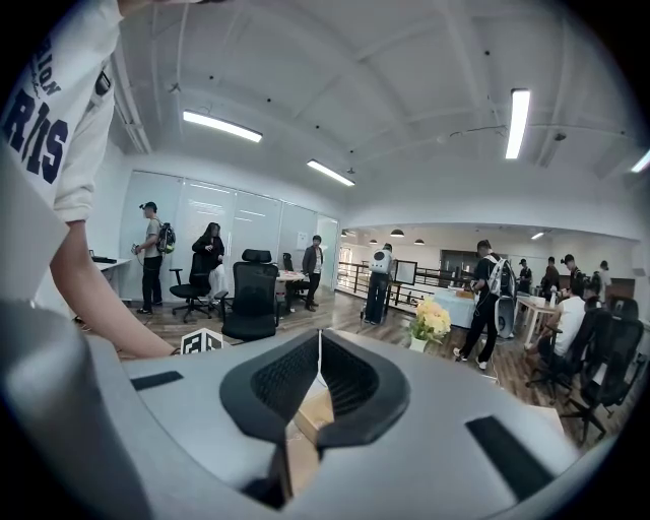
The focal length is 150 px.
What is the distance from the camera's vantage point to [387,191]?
3717 millimetres

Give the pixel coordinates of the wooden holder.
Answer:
(310, 412)

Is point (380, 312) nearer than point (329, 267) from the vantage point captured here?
Yes

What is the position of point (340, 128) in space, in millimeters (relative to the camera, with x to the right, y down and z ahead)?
(333, -2547, 2519)

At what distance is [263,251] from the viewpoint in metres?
1.785

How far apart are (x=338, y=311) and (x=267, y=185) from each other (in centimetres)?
327.9

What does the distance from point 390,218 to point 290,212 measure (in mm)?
2535

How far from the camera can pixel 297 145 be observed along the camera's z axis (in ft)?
9.861

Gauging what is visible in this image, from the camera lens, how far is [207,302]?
2.455m

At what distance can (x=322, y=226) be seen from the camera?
4.434 m

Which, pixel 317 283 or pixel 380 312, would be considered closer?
pixel 380 312

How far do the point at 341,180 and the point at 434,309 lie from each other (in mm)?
3099

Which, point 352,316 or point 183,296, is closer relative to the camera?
point 183,296

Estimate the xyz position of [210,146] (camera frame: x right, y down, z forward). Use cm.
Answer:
(-235.2, -228.8, 234.8)

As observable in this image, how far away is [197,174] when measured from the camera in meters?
2.329

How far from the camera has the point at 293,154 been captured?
331.9 cm

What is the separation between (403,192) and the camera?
3.403m

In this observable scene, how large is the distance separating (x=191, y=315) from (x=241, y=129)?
296.2cm
